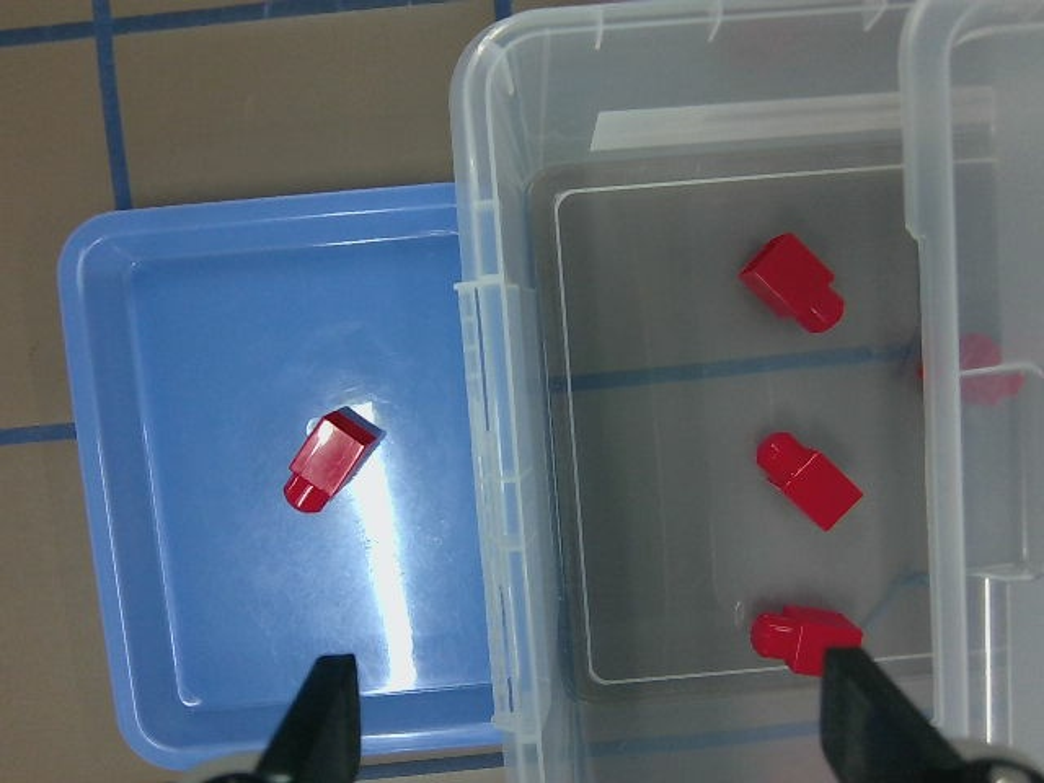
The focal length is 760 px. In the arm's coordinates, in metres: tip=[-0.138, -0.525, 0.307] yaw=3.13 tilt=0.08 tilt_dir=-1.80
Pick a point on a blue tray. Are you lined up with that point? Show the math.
Blue tray: pixel (234, 322)
Going straight down, the gripper lands at: (544, 474)
Error right in the picture ≈ -0.186 m
Error up in the picture ≈ 0.093 m
Picture right, in the arm's axes = (cos(yaw), sin(yaw)) = (cos(3.13), sin(3.13)) = (-1.000, 0.012)
Picture up, in the arm's axes = (-sin(yaw), cos(yaw)) = (-0.012, -1.000)
Move = error right * picture right + error up * picture up = -0.186 * (-1.000, 0.012) + 0.093 * (-0.012, -1.000) = (0.185, -0.095) m
Goal = tip + move = (-0.138, -0.525) + (0.185, -0.095) = (0.047, -0.620) m
Length of the move = sqrt(0.185^2 + (-0.095)^2) = 0.208 m
Lined up (within 0.02 m)? 0.208 >= 0.02, so no
